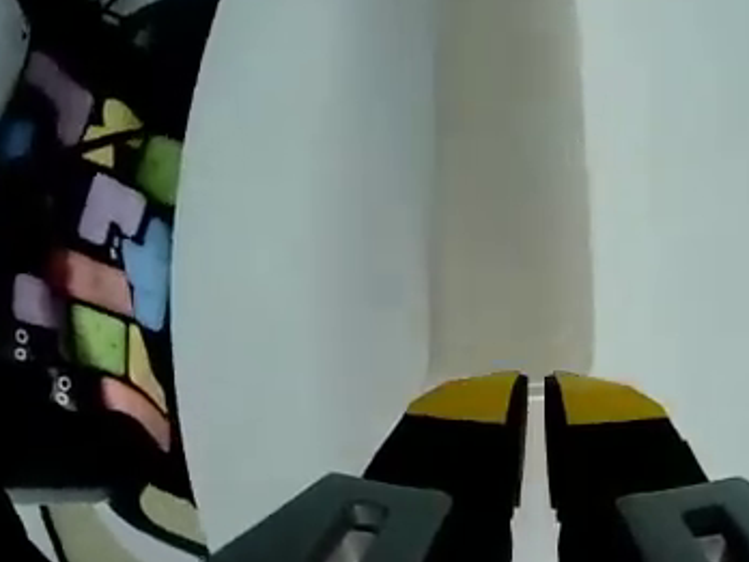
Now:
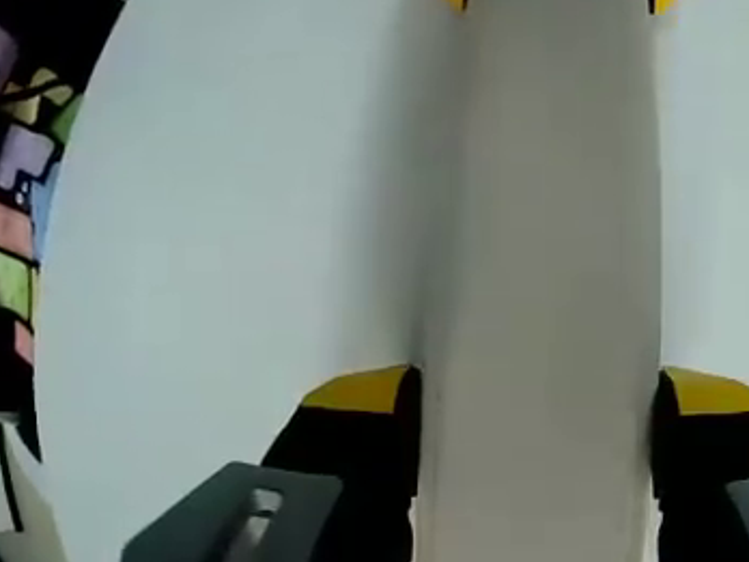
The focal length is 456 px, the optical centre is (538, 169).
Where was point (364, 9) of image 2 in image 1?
[509, 85]
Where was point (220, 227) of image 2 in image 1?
[422, 302]
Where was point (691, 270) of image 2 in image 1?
out of view
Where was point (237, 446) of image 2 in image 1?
hidden
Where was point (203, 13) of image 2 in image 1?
[318, 87]
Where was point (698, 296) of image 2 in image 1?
out of view
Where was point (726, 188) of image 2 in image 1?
out of view
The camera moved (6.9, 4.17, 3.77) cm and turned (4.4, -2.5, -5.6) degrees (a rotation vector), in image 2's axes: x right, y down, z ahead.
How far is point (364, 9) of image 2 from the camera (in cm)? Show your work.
Match in image 1: (509, 85)
Lens distortion: too large to triangulate
Estimated depth: about 16.6 cm
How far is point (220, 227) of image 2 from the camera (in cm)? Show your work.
Match in image 1: (422, 302)
Lens distortion: too large to triangulate
Estimated depth: about 13.3 cm
